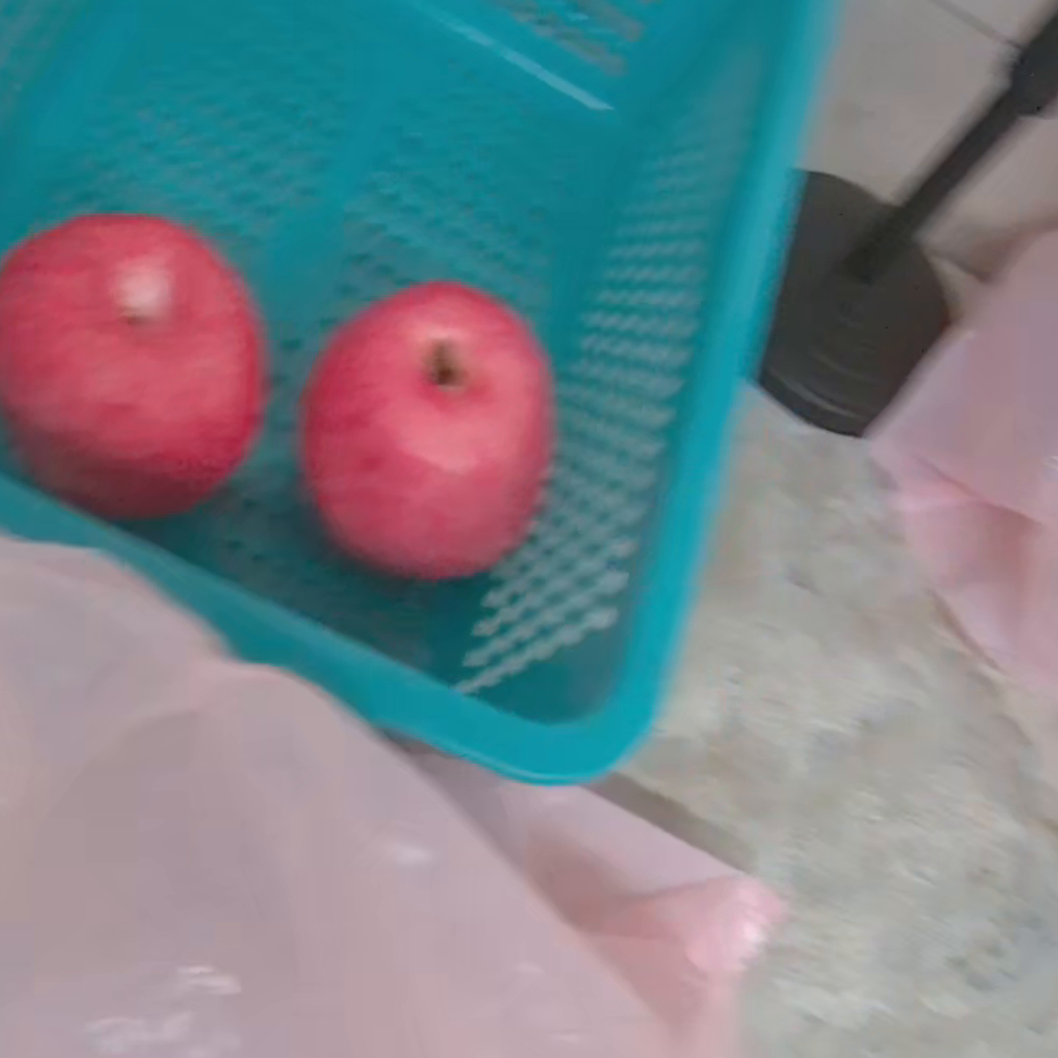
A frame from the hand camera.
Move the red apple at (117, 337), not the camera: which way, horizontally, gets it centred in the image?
right

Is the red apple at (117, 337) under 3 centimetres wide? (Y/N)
N

